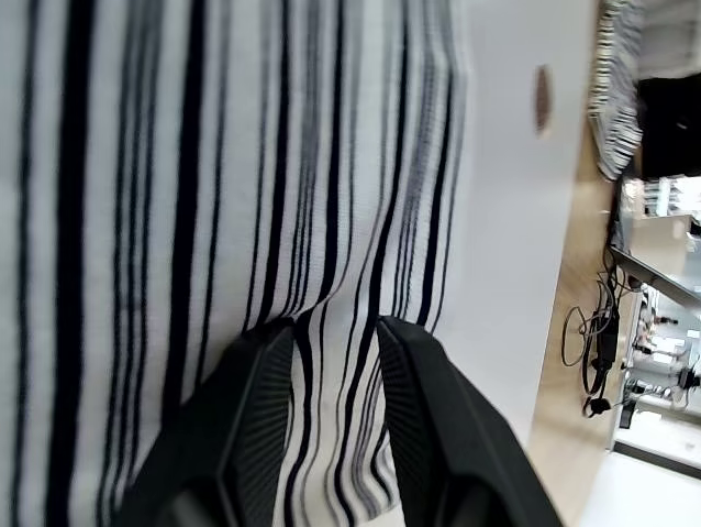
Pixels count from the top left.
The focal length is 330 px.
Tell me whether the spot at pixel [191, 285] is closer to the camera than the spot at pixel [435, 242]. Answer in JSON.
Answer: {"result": true}
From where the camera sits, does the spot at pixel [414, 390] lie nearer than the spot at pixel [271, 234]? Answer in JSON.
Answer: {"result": true}
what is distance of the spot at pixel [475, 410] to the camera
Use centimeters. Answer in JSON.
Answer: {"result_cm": 6.0}
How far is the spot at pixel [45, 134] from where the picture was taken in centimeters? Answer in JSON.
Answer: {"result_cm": 6.7}
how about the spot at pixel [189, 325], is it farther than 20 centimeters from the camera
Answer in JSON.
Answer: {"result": false}
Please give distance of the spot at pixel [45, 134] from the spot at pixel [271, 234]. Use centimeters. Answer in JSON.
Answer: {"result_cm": 4.8}
